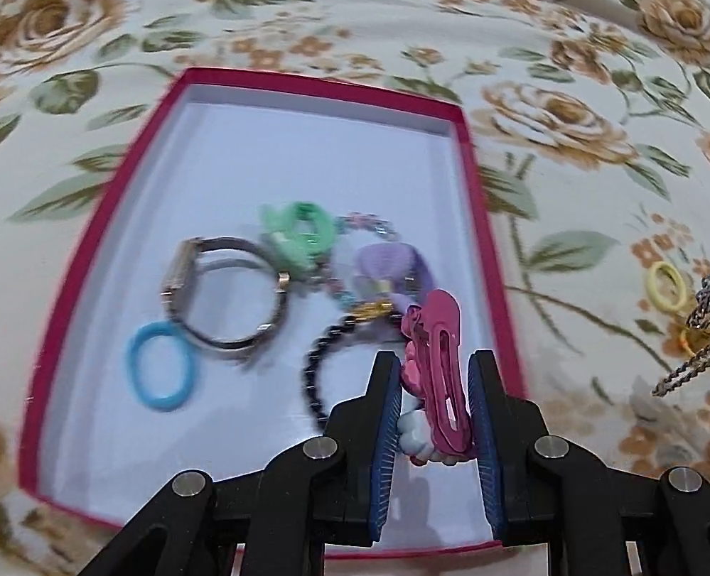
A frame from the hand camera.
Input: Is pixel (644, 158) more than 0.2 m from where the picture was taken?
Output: yes
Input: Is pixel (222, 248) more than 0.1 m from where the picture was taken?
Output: yes
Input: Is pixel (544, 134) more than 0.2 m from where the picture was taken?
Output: yes
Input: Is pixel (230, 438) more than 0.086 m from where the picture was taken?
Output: yes
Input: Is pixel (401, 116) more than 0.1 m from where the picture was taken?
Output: yes
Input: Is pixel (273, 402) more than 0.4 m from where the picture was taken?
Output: no
